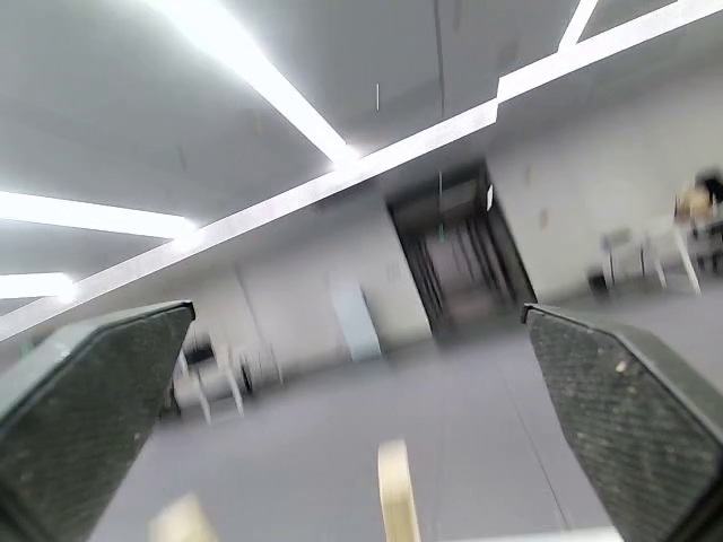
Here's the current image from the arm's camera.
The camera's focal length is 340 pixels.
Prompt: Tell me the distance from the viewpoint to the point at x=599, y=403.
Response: 6.5 centimetres

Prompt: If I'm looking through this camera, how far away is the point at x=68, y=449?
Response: 5.4 centimetres

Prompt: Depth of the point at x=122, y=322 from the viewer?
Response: 6.8 centimetres

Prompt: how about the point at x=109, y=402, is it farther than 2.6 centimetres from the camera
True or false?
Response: true

